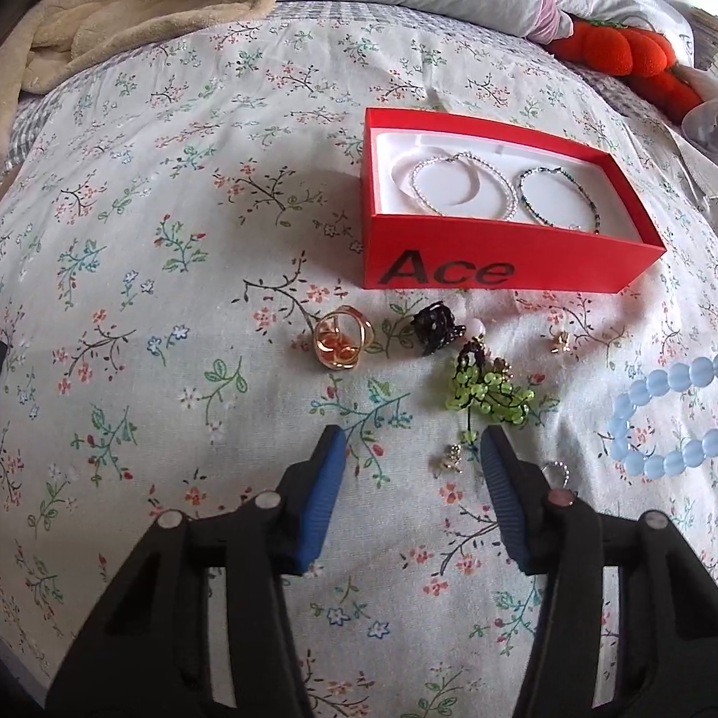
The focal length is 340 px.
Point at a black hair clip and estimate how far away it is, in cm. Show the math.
Location: (436, 329)
Edges: (427, 307), (447, 345)
Size in pixels = √((447 − 427)² + (345 − 307)²) = 43 px
Physical size ≈ 2.0 cm
Depth = focal length × physical size ÷ size in pixels = 340 × 2.0 ÷ 43 = 15.8 cm
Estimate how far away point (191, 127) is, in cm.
20.1
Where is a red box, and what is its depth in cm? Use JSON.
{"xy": [408, 251], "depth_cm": 14.9}
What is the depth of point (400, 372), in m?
0.159
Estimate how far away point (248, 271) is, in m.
0.159
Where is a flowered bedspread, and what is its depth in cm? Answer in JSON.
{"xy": [171, 239], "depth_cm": 15.6}
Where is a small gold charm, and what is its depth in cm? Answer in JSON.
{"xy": [559, 339], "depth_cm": 17.9}
